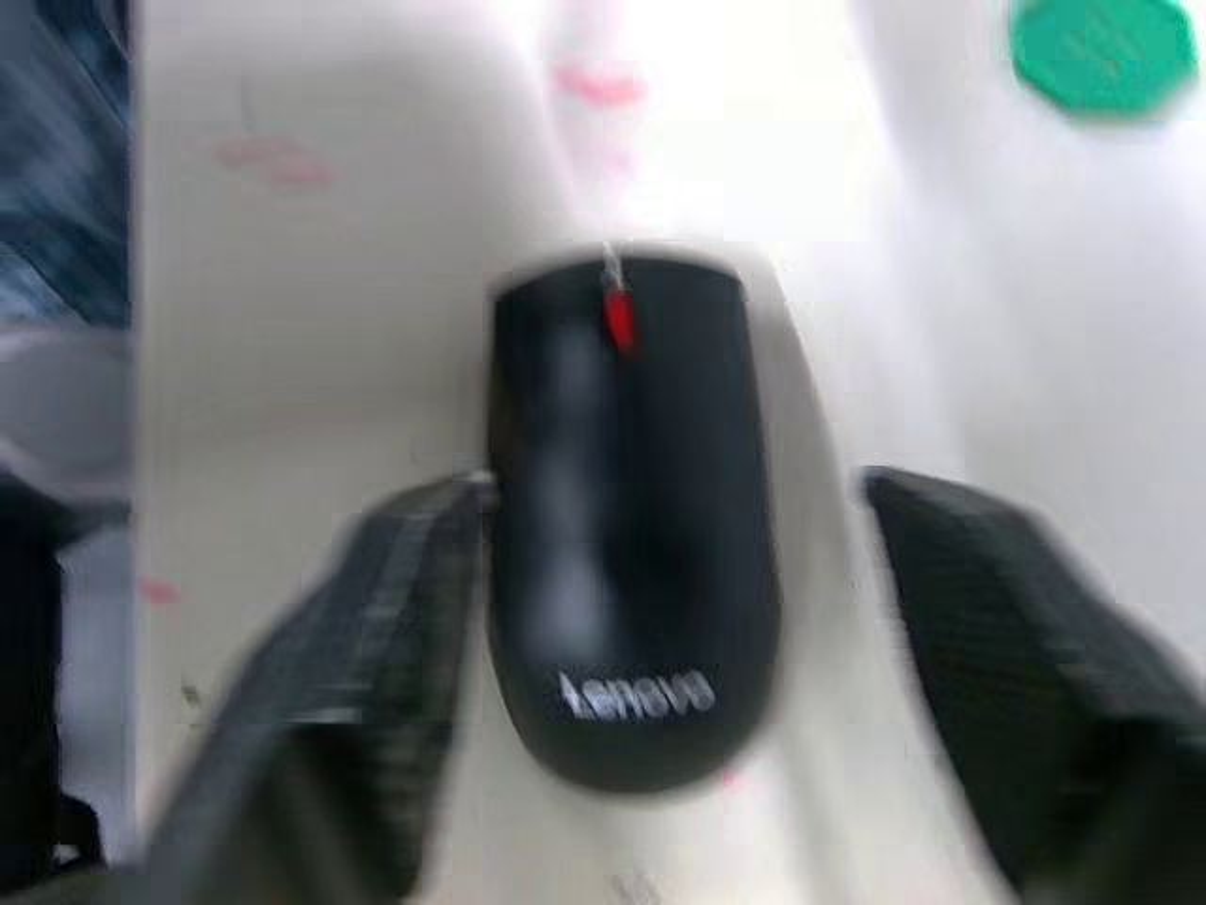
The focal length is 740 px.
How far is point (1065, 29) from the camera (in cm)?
20.0
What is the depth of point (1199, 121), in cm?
20.0
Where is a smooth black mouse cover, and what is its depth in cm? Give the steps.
Pixel: (632, 625)
Edges: (635, 255), (635, 792)
Size in pixels = 792 - 255 = 537 px
True size: about 10.6 cm
Distance = focal length * true size / size in pixels = 740 * 10.6 / 537 = 14.6 cm
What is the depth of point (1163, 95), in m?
0.202
